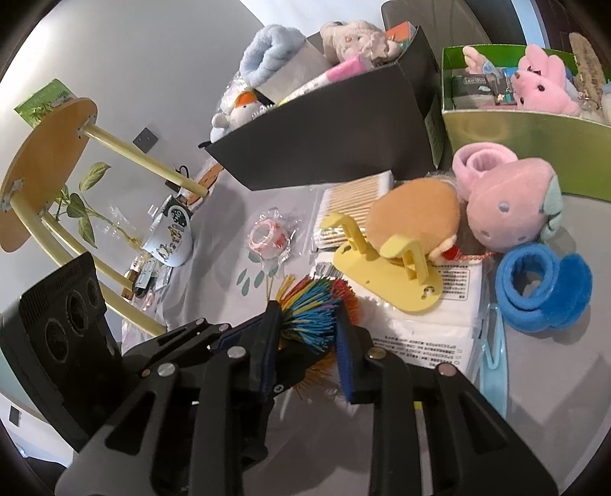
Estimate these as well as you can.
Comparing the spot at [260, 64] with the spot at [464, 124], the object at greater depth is the spot at [260, 64].
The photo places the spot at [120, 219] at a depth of 63cm.
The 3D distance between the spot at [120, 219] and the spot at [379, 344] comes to 88cm.
